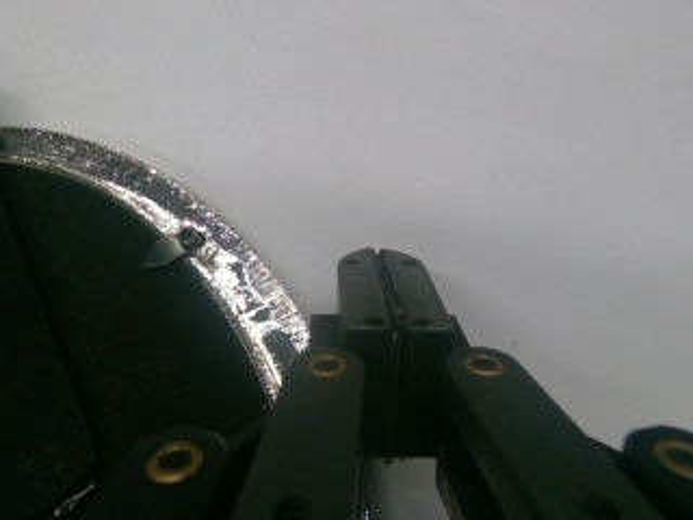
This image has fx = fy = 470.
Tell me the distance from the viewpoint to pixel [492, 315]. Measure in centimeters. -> Around 11.9 centimeters.
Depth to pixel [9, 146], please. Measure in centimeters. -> The camera is 11.6 centimeters from pixel [9, 146].
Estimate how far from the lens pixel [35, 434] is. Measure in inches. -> Roughly 3.7 inches from the viewpoint.
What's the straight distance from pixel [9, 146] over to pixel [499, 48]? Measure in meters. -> About 0.154 meters, straight-line.
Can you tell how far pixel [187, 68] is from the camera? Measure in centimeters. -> About 15.3 centimeters.
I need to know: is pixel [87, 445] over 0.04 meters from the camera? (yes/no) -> Yes
